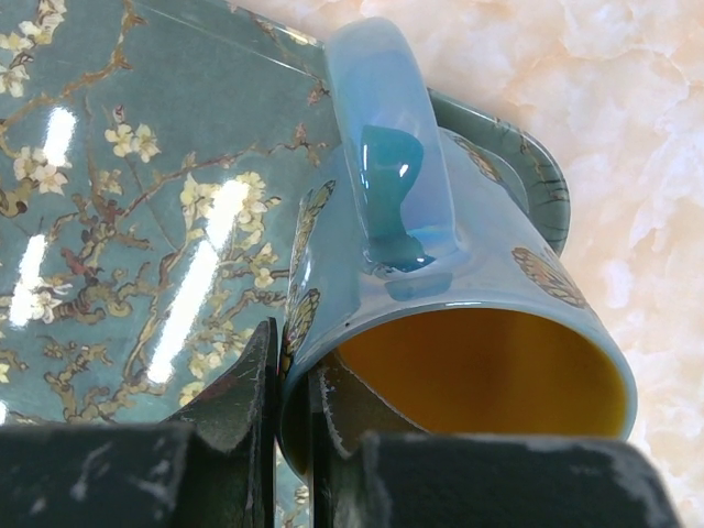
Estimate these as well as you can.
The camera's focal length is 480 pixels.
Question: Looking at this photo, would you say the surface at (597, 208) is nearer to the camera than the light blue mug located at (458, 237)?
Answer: No.

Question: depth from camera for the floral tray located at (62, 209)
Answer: 8 inches.

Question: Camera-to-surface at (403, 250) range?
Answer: 4 inches.

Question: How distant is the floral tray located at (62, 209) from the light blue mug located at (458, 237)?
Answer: 7 inches.

